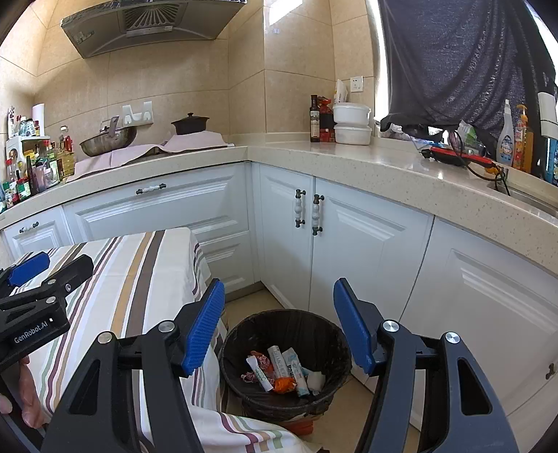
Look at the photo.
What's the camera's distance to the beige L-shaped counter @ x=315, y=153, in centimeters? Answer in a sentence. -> The camera is separated from the beige L-shaped counter @ x=315, y=153 by 52.5 centimeters.
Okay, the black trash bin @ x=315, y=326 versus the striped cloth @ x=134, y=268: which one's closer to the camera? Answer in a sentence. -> Of the black trash bin @ x=315, y=326 and the striped cloth @ x=134, y=268, nearest the camera position is the striped cloth.
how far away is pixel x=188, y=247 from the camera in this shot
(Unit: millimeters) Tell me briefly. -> Along the camera's viewing axis, pixel x=188, y=247 is 481 millimeters out.
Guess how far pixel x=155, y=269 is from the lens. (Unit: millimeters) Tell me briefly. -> Along the camera's viewing axis, pixel x=155, y=269 is 392 millimeters out.
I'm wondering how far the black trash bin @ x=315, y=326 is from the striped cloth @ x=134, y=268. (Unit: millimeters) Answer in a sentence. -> A string stretched from the striped cloth @ x=134, y=268 to the black trash bin @ x=315, y=326 would measure 432 millimeters.
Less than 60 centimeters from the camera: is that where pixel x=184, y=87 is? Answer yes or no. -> No.
